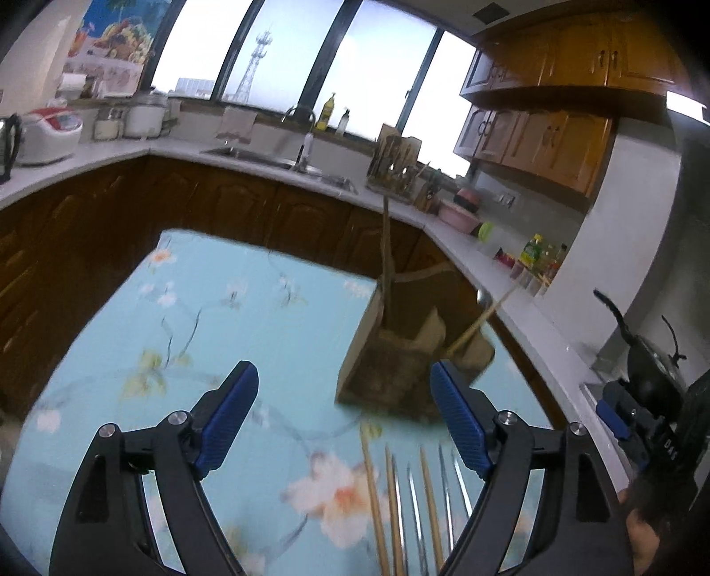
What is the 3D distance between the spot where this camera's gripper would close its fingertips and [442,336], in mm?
161

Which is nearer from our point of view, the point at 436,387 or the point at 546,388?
the point at 436,387

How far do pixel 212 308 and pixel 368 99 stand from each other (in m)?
1.819

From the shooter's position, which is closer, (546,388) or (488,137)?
(546,388)

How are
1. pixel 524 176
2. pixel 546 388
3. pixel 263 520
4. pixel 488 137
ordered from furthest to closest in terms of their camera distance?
pixel 488 137 → pixel 524 176 → pixel 546 388 → pixel 263 520

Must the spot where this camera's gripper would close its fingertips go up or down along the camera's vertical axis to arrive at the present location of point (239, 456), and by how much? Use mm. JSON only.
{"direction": "down", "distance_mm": 121}

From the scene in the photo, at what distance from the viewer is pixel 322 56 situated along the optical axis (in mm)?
1346

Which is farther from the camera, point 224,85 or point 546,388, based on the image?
point 224,85

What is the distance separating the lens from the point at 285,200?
1.177 m

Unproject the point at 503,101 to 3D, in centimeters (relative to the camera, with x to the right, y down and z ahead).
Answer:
(92.5, -108.4, 107.7)

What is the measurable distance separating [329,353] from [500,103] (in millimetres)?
1695

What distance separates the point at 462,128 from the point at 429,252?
3.790 feet

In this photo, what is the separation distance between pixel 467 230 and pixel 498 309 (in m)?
1.009

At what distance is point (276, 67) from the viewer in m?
1.364

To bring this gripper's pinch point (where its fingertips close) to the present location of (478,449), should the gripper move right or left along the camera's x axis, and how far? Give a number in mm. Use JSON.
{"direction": "right", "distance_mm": 41}

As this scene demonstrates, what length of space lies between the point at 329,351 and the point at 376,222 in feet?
3.234

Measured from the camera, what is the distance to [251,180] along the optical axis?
1.113 m

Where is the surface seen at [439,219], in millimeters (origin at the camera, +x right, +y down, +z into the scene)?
(614, -448, 1611)

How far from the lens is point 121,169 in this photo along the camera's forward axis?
0.811 metres

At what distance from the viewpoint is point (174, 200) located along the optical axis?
3.630 feet

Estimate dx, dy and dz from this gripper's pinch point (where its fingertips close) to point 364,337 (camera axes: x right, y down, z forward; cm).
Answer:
(2.3, 1.2, 14.3)

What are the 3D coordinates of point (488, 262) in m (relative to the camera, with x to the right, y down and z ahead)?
(0.664, -0.132, 1.113)

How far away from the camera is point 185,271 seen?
1.335 feet

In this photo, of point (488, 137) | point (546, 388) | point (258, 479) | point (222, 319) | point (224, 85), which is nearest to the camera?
point (258, 479)

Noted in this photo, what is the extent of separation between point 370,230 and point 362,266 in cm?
19.2

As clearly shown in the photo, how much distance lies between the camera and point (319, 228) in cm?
125.8

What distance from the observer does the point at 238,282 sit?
1.440ft
